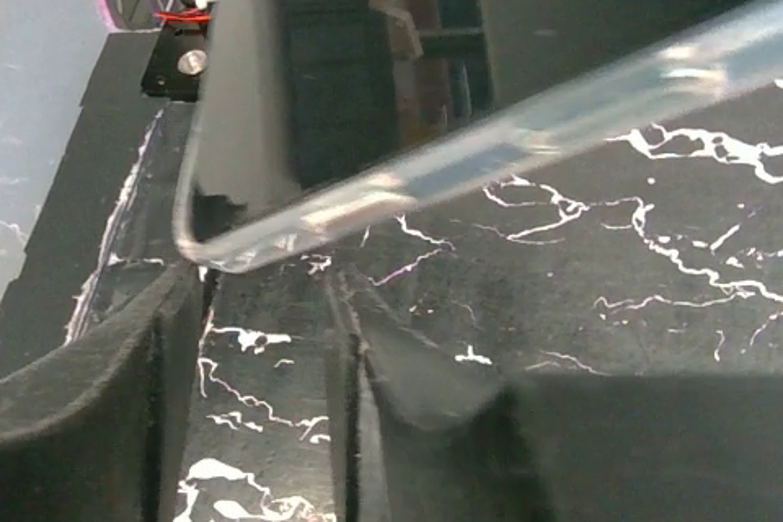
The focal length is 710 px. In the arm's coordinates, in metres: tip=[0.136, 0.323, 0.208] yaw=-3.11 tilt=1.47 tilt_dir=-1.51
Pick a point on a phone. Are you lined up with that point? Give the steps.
Phone: pixel (411, 79)
Spot straight below the gripper: (257, 276)
Gap right in the image: about 0.038 m
Gap up in the image: about -0.003 m
Image right, in the arm's axes = (cos(yaw), sin(yaw)) = (cos(-3.11), sin(-3.11)) = (-1.000, -0.032)
Image up, in the arm's axes = (-sin(yaw), cos(yaw)) = (0.032, -1.000)
Move = gap right * image right + gap up * image up = 0.038 * (-1.000, -0.032) + (-0.003) * (0.032, -1.000) = (-0.038, 0.002) m
Target = tip + move = (0.136, 0.323) + (-0.038, 0.002) = (0.098, 0.325) m
Length of the move = sqrt((-0.038)^2 + 0.002^2) = 0.038 m
Lined up (within 0.02 m)? 0.038 >= 0.02, so no
